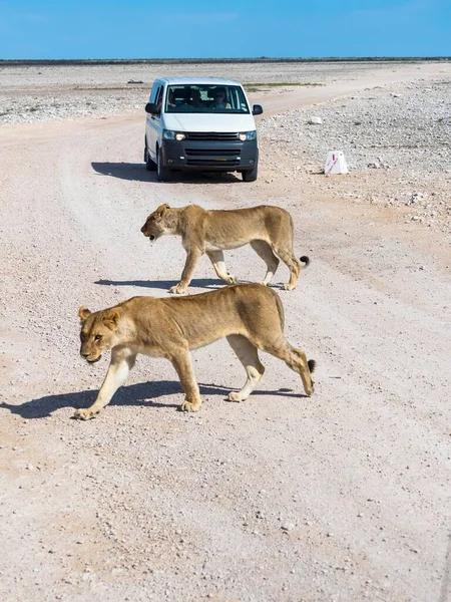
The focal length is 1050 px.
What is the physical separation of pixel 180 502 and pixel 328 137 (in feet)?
82.1

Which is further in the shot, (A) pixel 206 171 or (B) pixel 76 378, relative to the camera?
(A) pixel 206 171

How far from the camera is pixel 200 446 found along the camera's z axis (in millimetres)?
7309

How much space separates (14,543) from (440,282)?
768 centimetres

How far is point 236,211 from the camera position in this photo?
474 inches

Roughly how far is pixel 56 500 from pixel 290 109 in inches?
1500

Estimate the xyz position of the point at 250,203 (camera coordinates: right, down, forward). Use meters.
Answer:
(0.45, -1.78, 19.09)

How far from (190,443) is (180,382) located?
0.80 m

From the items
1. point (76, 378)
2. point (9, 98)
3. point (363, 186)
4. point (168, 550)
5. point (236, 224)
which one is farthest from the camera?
point (9, 98)

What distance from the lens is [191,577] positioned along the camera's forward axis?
219 inches

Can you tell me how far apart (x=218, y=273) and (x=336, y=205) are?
23.1ft

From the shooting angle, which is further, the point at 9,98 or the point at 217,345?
the point at 9,98

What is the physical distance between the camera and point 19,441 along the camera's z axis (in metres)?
7.52

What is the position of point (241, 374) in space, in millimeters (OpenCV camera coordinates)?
(133, 632, 9008)

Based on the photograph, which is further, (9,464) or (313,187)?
(313,187)

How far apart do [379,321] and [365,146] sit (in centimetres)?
1796

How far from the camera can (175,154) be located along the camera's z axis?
21.2 meters

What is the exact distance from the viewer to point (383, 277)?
12.8m

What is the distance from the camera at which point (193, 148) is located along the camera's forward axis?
2112 centimetres

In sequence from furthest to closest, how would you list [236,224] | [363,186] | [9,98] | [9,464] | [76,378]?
[9,98] > [363,186] > [236,224] > [76,378] > [9,464]

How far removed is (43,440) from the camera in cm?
752

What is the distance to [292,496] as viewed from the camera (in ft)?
21.3

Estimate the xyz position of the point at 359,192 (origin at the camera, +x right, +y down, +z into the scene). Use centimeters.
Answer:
(256, -208, 2011)
